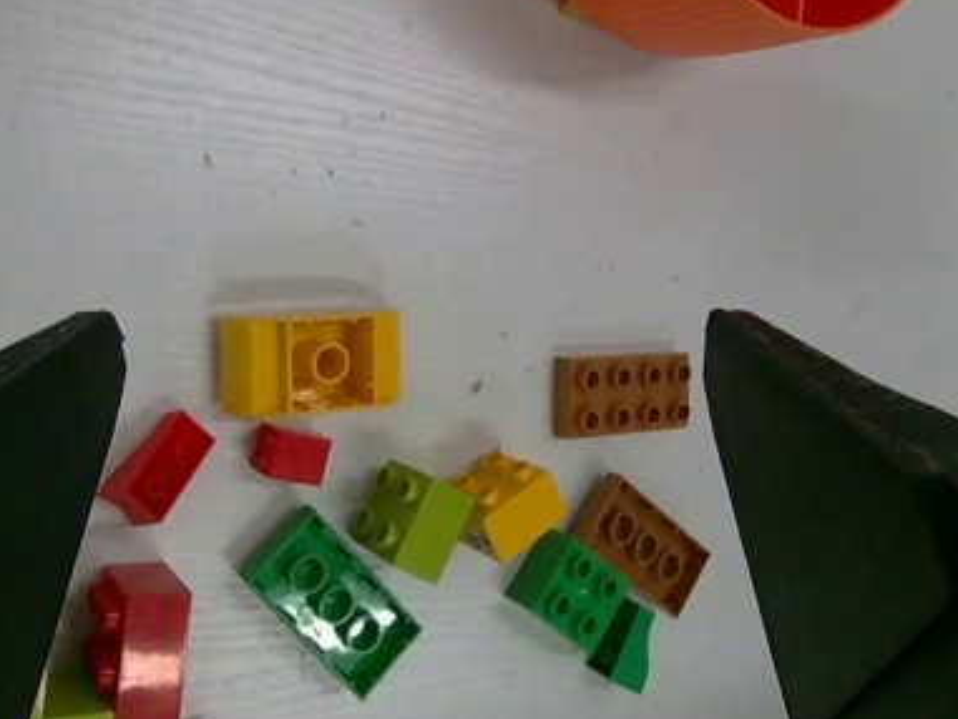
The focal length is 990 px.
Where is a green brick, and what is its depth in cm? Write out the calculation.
Location: (413, 519)
Edge pixels: (371, 499), (456, 542)
Size in the image = √((456 - 371)² + (542 - 499)²) = 95 px
Real size ≈ 3.3 cm
Distance from the camera = focal length × real size / size in the image = 990 × 3.3 / 95 = 34.4 cm
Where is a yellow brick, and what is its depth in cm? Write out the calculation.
Location: (519, 511)
Edge pixels: (465, 534), (544, 471)
Size in the image = √((544 - 465)² + (534 - 471)²) = 101 px
Real size ≈ 3.5 cm
Distance from the camera = focal length × real size / size in the image = 990 × 3.5 / 101 = 34.3 cm
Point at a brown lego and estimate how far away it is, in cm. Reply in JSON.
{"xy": [619, 524], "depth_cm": 39.8}
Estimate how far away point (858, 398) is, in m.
0.104
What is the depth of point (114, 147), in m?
0.305
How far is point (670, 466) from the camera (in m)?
0.421
